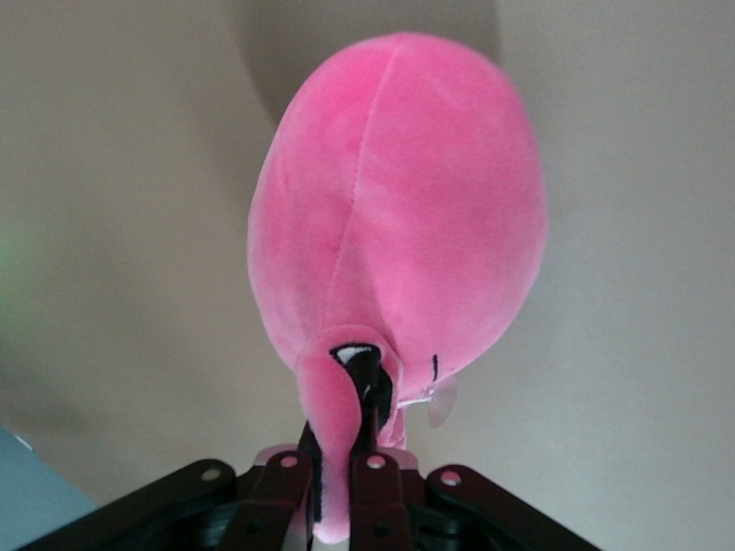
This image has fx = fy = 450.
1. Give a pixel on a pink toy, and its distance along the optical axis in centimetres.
(402, 207), 16.6 cm
